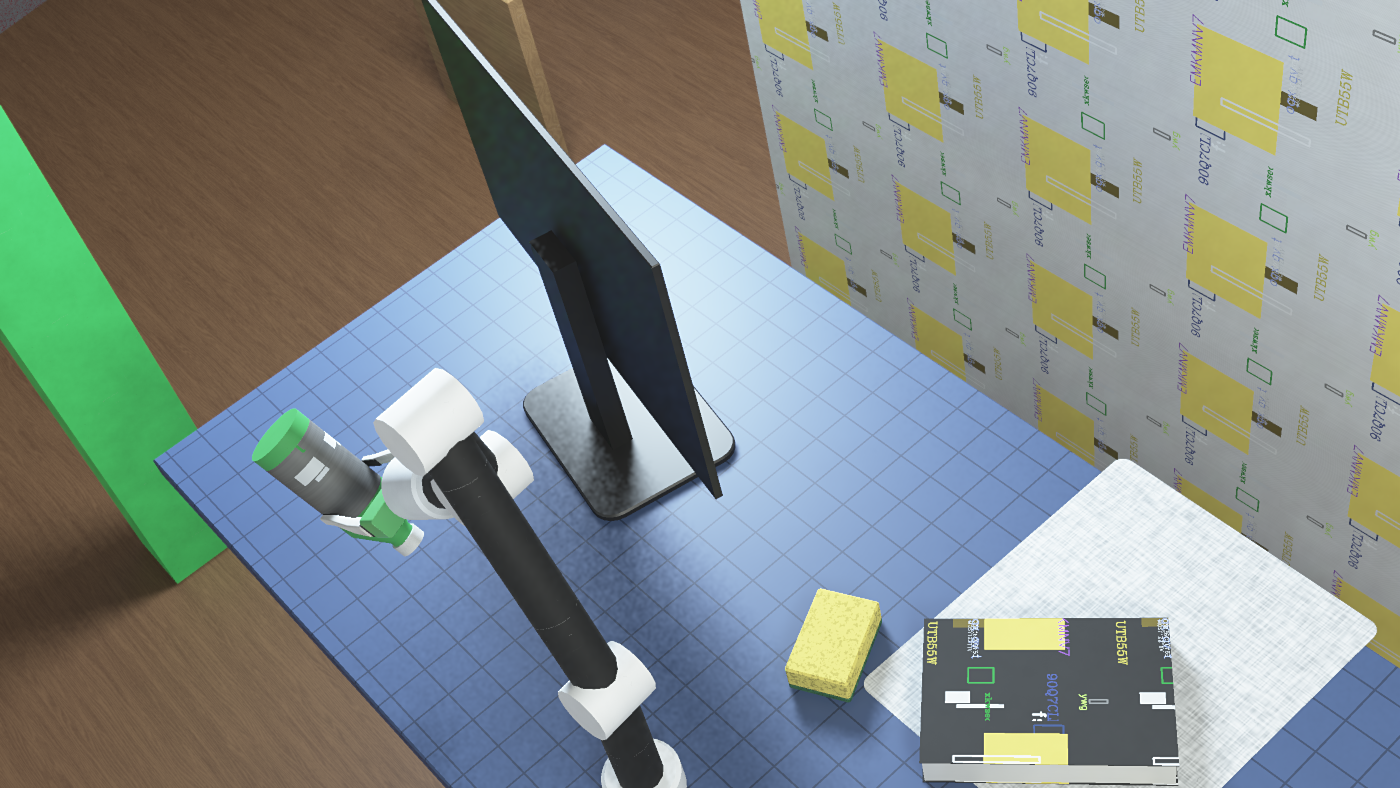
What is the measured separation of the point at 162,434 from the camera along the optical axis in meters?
2.79

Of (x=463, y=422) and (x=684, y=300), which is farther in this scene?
(x=684, y=300)

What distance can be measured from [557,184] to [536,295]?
487mm

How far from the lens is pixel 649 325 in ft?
5.01

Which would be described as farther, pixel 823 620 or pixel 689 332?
pixel 689 332

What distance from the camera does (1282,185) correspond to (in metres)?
1.69

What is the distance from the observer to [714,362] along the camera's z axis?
1.94 meters

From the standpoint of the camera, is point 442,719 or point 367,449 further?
point 367,449

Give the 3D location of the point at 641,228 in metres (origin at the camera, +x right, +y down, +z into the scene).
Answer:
(-0.071, -0.199, 2.107)

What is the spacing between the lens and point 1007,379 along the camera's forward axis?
2332 millimetres

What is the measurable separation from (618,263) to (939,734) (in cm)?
50.4

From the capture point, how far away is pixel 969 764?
1531 mm

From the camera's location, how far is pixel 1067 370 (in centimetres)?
220.0

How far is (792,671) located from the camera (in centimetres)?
162.4

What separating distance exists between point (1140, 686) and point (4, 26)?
3564mm

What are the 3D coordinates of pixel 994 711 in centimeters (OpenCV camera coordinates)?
(26.2, 28.2, 155.5)

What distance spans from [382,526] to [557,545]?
1.071ft
